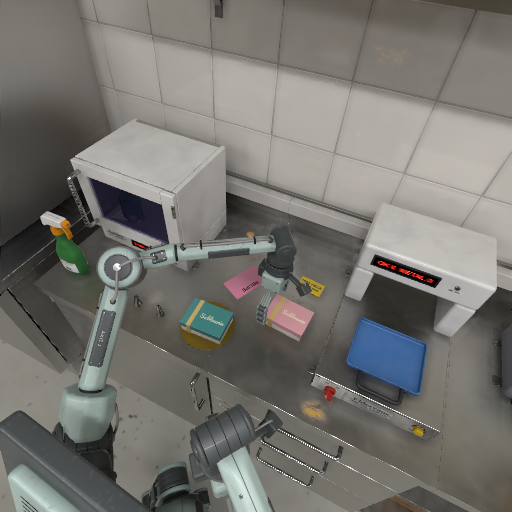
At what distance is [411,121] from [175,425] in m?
1.568

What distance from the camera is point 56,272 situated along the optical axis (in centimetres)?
108.3

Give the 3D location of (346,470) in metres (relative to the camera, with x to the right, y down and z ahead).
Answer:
(0.262, 0.621, 0.991)

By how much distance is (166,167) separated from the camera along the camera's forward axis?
0.947m

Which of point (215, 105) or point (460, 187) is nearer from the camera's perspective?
point (460, 187)

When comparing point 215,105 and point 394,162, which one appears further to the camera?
point 215,105

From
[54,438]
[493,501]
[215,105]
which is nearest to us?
[54,438]

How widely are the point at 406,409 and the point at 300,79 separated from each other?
862 millimetres

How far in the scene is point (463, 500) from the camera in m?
0.737

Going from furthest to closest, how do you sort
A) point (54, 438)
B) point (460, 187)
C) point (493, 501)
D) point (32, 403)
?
1. point (32, 403)
2. point (460, 187)
3. point (493, 501)
4. point (54, 438)

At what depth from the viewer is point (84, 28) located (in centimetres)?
109.8

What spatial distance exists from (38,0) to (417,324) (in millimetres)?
1374

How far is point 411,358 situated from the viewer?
869 mm

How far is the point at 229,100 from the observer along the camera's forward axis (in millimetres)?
1042

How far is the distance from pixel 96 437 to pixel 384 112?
38.29 inches

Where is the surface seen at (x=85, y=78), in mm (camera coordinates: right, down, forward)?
(-578, -602, 1160)

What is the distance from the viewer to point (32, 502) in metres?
0.402

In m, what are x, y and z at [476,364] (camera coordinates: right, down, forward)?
(0.612, 0.301, 0.950)

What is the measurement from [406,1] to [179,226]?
73.0 centimetres

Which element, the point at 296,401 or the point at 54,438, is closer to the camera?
the point at 54,438

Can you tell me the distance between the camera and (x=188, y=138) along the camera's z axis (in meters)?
1.055

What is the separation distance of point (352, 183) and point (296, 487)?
130.0 centimetres

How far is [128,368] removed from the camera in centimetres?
131.4
